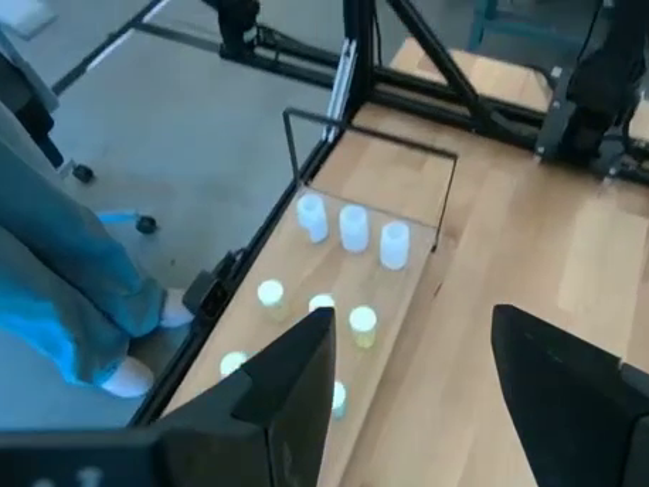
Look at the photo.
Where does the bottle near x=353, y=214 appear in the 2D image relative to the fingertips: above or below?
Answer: above
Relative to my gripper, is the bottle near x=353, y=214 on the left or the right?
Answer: left
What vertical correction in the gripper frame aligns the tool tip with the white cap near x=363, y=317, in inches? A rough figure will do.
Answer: down: 7 in
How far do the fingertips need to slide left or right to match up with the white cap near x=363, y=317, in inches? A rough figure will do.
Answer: left: 1 in
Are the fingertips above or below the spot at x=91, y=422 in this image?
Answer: above
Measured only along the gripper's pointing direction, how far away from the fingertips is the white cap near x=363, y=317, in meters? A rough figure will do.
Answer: 0.32 m
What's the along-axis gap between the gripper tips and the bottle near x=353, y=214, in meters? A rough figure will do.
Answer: 0.42 m
